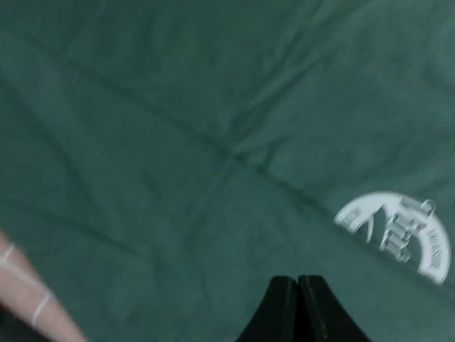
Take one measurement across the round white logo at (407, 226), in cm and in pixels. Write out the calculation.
Physical size ~ 7.1 cm
Endpoints: (358, 197), (450, 251)
Apparent size = sqrt((450 - 358)**2 + (251 - 197)**2) = 107 px
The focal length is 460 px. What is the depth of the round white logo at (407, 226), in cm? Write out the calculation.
Depth = focal length * physical size / apparent size = 460 * 7.1 / 107 = 30.5 cm
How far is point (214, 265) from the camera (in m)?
0.314
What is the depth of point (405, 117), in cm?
33.5
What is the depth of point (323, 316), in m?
0.092
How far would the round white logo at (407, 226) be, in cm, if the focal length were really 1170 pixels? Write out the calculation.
Depth = focal length * physical size / apparent size = 1170 * 7.1 / 107 = 77.6 cm
